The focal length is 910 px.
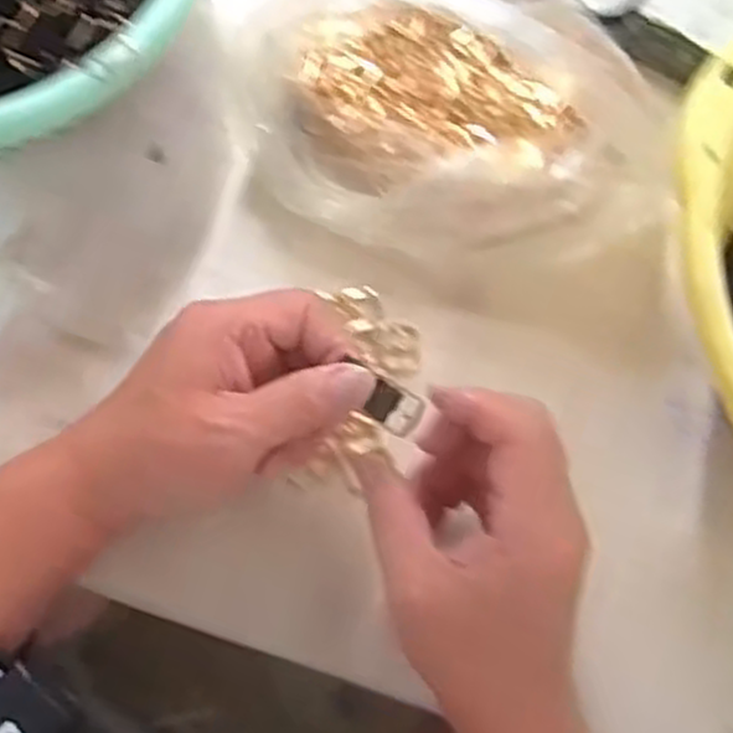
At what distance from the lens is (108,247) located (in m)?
0.445

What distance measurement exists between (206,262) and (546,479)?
0.655 feet

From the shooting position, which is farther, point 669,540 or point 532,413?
point 669,540

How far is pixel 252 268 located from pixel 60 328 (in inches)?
3.85

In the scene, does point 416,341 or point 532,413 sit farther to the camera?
point 416,341

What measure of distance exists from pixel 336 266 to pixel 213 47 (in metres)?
0.145

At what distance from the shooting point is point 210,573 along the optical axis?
0.392 metres

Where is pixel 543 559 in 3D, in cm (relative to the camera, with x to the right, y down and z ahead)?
(6.4, 7.1, 35.0)

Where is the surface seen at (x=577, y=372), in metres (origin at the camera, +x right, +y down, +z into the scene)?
(0.100, 0.002, 0.453)

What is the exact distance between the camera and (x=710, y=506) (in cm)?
44.3

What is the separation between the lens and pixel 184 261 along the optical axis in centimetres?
44.6

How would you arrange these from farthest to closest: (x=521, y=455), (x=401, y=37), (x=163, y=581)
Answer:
1. (x=401, y=37)
2. (x=163, y=581)
3. (x=521, y=455)

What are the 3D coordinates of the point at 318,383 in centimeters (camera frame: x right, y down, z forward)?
(-1.9, 0.6, 34.8)

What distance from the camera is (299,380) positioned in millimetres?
348

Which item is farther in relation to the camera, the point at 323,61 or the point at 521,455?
the point at 323,61

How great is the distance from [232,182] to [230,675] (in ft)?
2.368

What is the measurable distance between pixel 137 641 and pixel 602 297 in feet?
2.487

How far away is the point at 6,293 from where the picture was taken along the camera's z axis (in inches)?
16.75

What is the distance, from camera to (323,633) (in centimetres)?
39.7

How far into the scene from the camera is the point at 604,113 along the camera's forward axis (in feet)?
1.551

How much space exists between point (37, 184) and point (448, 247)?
0.211m

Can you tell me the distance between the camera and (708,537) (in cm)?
43.9

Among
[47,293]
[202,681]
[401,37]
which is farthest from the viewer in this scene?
[202,681]
